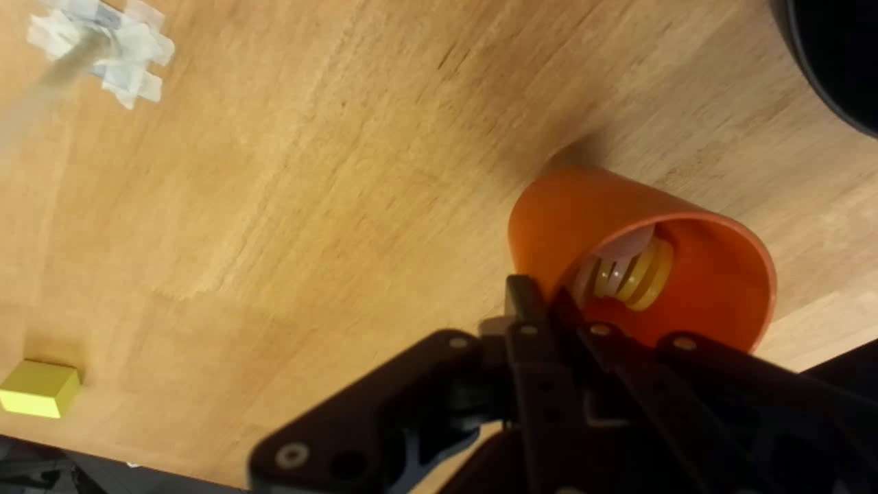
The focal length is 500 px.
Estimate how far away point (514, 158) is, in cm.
23.3
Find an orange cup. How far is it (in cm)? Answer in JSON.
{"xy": [584, 204], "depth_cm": 17.0}
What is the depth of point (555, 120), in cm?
21.9
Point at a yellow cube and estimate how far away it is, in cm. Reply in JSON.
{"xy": [41, 386], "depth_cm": 34.0}
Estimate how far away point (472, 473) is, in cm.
8.5
